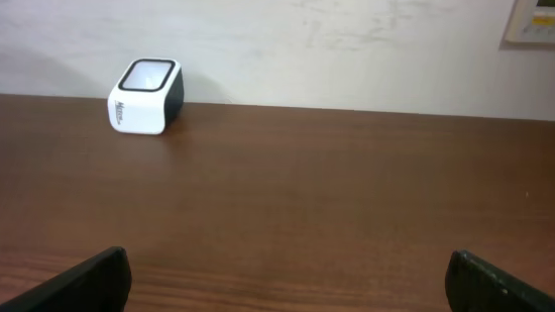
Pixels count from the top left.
does the point at <116, 161> sit further than 30cm away from the lens
yes
camera-to-point at <523, 29> minus camera-to-point at <187, 182>?
Around 11.0cm, I think.
The point at <116, 161> and the point at <22, 308>: distance?
Just about 43.2cm.
I want to know how far the point at <22, 308> is from the camera.
Depth: 6.3cm.
Depth of the point at <492, 146> from the viewer?
Looks like 51.0cm.
